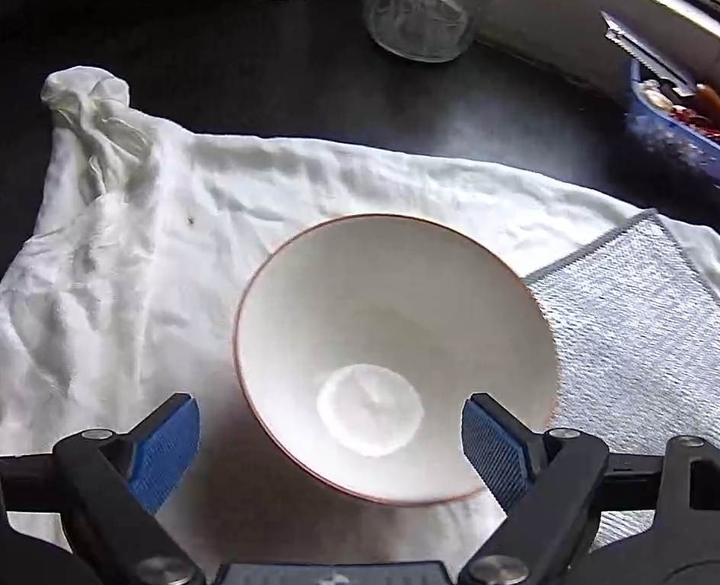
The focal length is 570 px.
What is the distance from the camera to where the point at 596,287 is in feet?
1.031

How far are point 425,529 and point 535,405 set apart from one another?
7.2cm

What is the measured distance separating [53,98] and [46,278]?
0.138 metres

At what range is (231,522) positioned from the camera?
20.8cm

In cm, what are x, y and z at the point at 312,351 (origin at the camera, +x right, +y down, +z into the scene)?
(-1.9, 2.4, 22.9)

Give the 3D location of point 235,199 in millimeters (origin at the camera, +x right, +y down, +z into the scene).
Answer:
(-68, -51, 303)

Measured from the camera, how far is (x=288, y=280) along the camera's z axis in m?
0.214

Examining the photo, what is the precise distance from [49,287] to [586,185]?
1.113 ft

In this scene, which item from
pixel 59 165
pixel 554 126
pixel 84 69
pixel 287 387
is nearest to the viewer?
pixel 287 387

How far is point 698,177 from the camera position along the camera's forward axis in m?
0.372

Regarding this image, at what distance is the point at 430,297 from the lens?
23.6cm

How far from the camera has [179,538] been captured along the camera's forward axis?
7.89 inches

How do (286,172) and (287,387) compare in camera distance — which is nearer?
(287,387)

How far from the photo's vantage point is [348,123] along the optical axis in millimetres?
361

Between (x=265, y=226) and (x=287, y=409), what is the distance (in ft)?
0.399

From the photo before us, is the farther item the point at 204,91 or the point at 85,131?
the point at 204,91

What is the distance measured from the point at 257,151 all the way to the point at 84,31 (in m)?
0.209

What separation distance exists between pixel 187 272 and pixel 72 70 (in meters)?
0.189

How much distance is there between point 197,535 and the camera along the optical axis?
0.664ft

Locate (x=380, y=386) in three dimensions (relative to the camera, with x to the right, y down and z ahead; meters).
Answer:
(0.009, 0.040, 0.242)

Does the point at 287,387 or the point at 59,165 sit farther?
the point at 59,165

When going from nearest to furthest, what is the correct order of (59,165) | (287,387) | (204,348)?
1. (287,387)
2. (204,348)
3. (59,165)

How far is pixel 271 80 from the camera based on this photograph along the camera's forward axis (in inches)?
14.83
